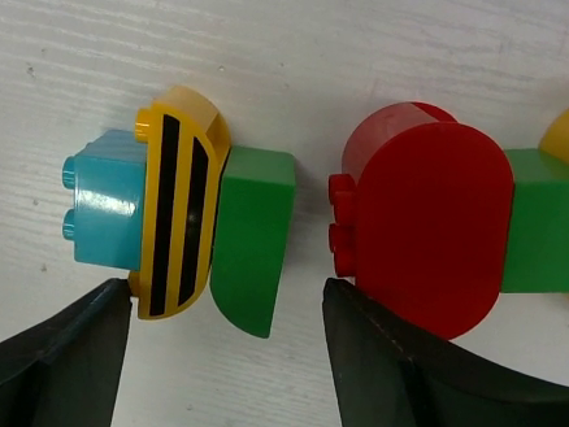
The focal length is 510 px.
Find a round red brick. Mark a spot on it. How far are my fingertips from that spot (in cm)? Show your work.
Where the fingertips would meet: at (224, 290), depth: about 14.9 cm
Round red brick: at (430, 235), depth: about 13.0 cm
Forward = object depth - fingertip depth = 13.0 - 14.9 = -1.9 cm
Right of the fingertips: about 5.2 cm
Down from the fingertips: about -1.6 cm
Total distance = sqrt(forward^2 + right^2 + down^2) = sqrt((-1.9)^2 + 5.2^2 + (-1.6)^2) = 5.8 cm
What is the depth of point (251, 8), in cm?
14.3
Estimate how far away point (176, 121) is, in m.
0.125
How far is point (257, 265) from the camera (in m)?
0.138
